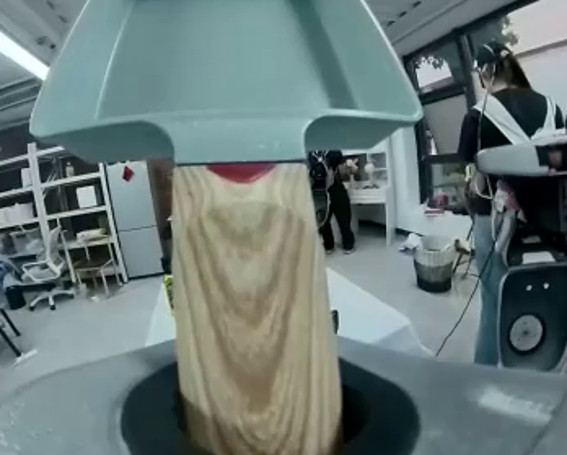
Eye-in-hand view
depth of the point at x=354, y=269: 2.80 meters
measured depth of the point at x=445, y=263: 1.93 meters
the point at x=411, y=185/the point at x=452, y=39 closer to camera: the point at x=452, y=39
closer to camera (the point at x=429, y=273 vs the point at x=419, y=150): the point at x=429, y=273
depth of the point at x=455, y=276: 2.23 meters
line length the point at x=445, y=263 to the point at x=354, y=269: 1.05 meters
